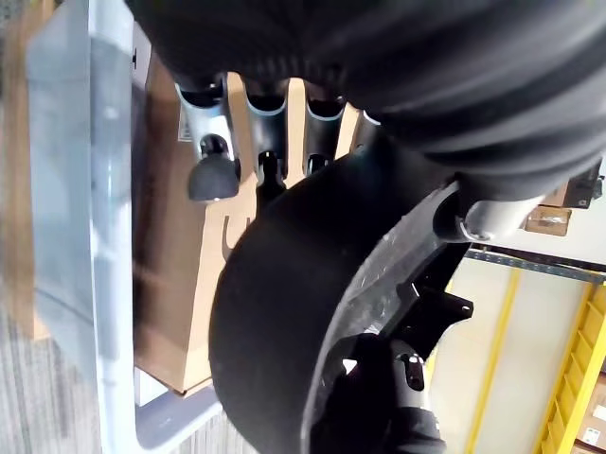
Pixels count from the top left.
Of the point at (445, 59) and the point at (17, 405), the one in front from the camera's view is the point at (445, 59).
The point at (492, 67) has a depth from the camera of 49 millimetres.
From the viewpoint, the point at (257, 340) is farther than the point at (203, 30) by approximately 30 millimetres.
The real-world distance between the point at (445, 59) and the point at (203, 30) is approximately 54 millimetres.
Seen from the camera, the point at (15, 225) lies at a depth of 466 millimetres.
